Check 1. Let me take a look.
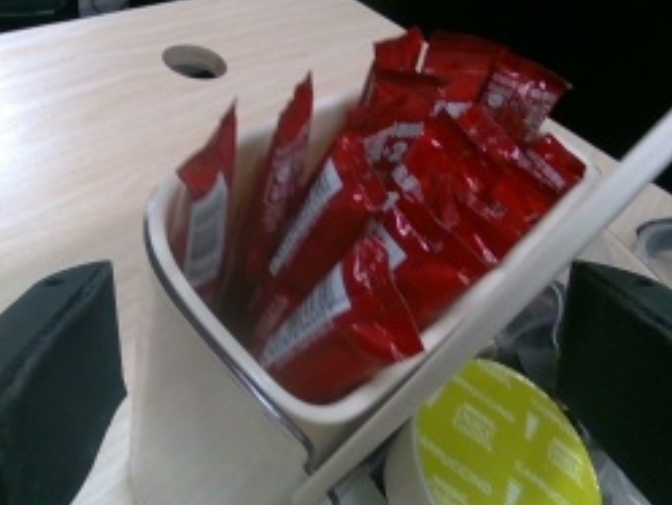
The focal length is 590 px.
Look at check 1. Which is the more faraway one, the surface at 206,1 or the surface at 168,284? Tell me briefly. The surface at 206,1 is deeper.
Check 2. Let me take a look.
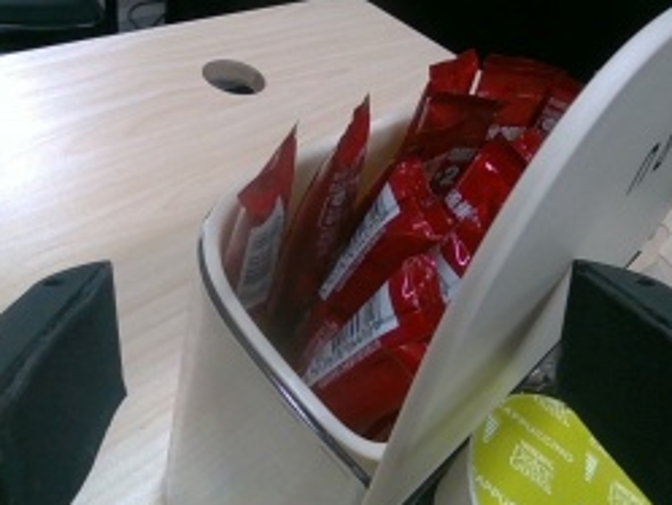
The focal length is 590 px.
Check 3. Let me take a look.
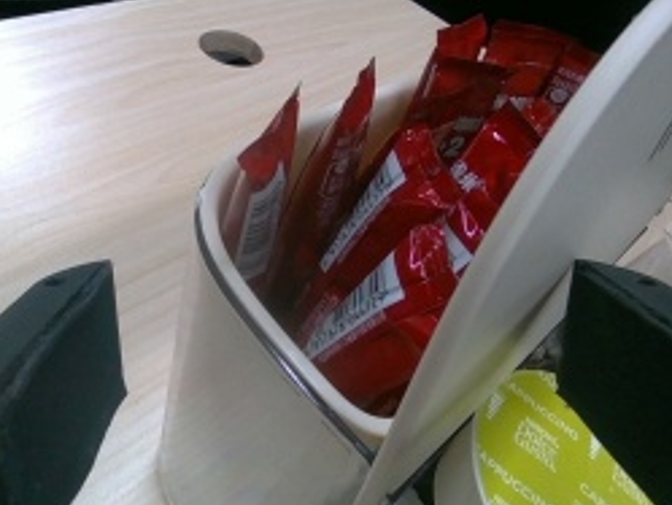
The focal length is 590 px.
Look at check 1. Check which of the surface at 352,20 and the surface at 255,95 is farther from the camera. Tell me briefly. That would be the surface at 352,20.
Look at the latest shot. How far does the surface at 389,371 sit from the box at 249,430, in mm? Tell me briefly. roughly 36 mm
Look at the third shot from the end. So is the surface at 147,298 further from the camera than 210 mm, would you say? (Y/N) N
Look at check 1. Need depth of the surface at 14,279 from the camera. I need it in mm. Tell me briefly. The surface at 14,279 sits about 260 mm away.
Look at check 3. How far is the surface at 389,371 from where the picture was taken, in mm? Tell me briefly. 120 mm.
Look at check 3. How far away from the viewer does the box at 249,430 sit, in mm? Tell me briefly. 131 mm, roughly.
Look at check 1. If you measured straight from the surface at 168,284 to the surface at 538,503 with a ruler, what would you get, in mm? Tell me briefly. About 98 mm, straight-line.
